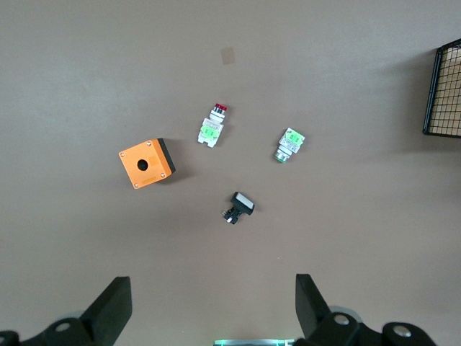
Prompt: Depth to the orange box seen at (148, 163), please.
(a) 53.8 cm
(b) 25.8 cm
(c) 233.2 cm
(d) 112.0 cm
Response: a

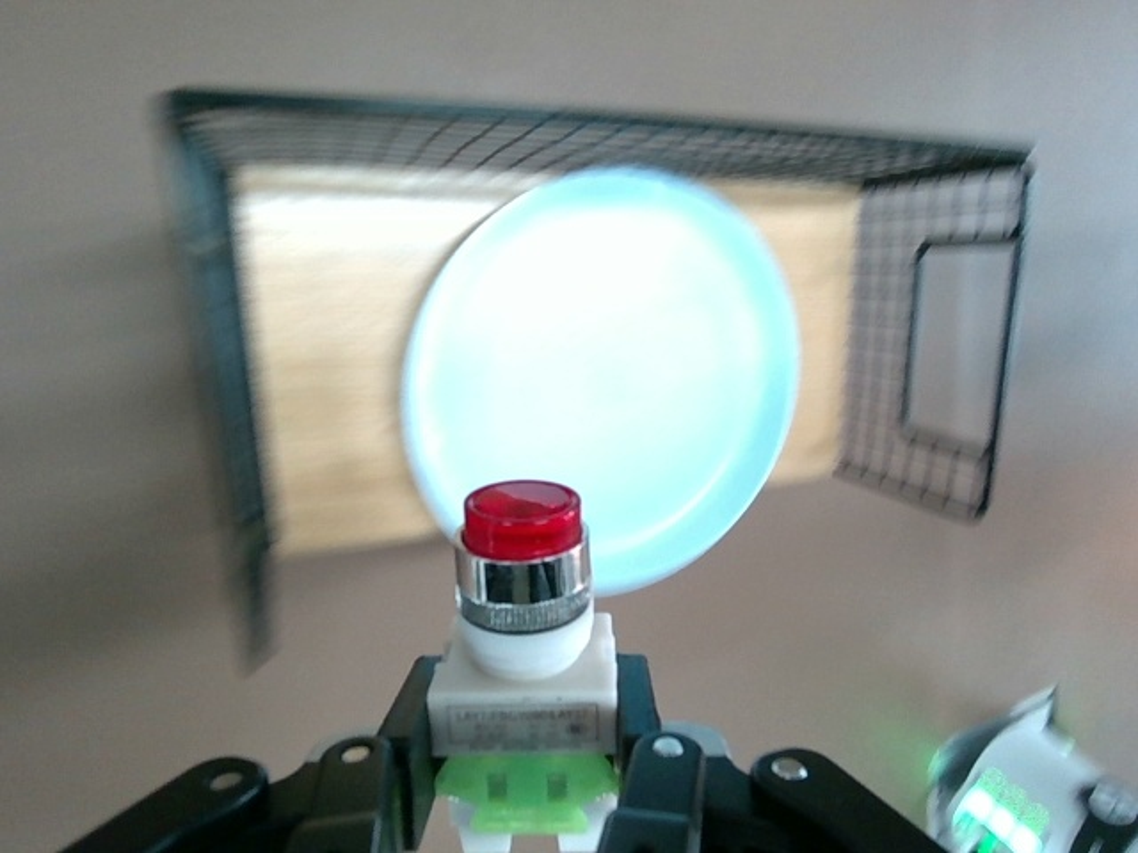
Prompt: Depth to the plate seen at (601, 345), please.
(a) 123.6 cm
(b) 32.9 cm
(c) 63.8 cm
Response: b

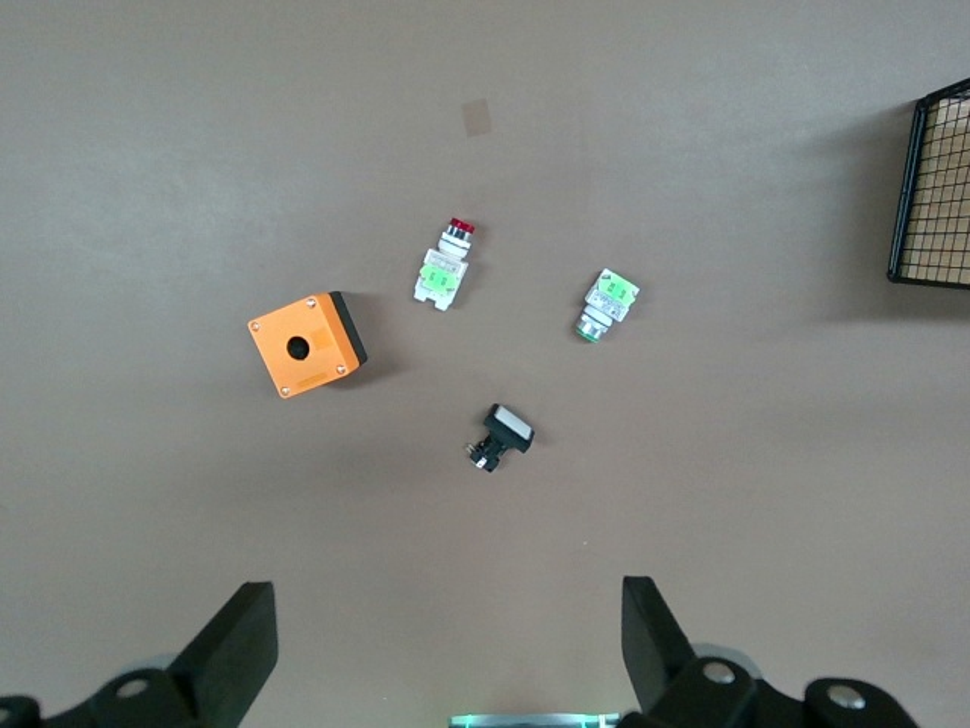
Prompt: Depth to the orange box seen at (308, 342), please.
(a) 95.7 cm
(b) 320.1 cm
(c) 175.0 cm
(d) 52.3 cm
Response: d

